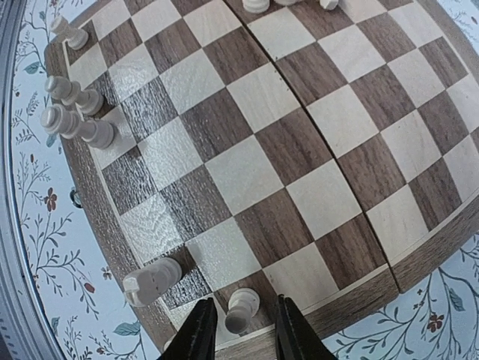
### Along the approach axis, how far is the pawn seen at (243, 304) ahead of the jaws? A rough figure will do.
Measured along the approach axis, the fingertips are short of the pawn seen at (243, 304) by 12 mm.

